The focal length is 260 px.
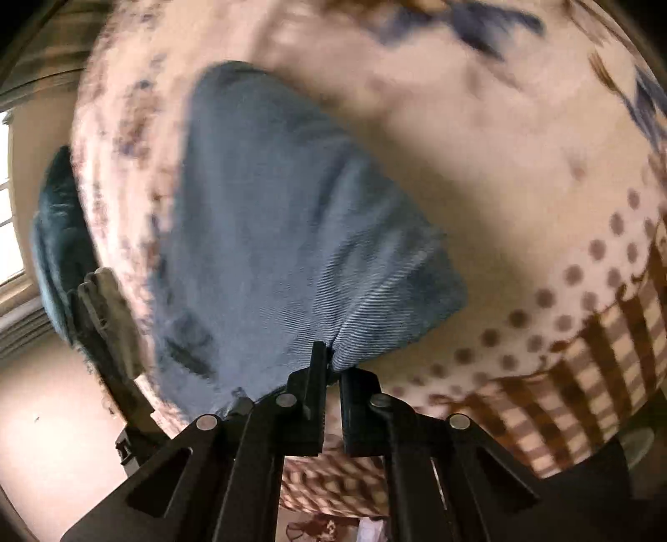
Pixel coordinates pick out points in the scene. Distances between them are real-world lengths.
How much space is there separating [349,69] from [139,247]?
419 millimetres

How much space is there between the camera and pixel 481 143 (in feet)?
0.34

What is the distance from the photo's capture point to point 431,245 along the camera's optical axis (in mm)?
104

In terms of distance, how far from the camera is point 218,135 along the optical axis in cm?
15.5

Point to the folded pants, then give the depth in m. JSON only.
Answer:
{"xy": [271, 234], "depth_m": 0.159}

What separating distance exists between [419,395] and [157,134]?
0.41m

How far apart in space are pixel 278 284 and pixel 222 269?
7.3cm

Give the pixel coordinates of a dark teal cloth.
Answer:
(58, 234)

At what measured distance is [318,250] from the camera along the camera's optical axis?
0.13 metres

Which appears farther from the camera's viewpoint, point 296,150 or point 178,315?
point 178,315

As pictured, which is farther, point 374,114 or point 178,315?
point 178,315

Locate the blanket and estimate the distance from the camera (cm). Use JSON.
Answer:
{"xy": [542, 188], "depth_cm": 9.3}

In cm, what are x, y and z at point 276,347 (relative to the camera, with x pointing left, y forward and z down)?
(4.5, 19.5, 4.8)

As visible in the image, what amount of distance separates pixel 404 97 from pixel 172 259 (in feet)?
0.96

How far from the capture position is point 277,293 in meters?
0.17

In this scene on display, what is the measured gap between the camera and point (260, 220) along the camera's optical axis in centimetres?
16.1

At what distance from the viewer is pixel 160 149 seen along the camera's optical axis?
9.35 inches

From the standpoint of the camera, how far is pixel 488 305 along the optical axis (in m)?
0.13

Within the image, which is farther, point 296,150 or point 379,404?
point 296,150

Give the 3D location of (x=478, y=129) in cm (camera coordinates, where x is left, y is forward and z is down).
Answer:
(-7.7, 10.2, -8.3)
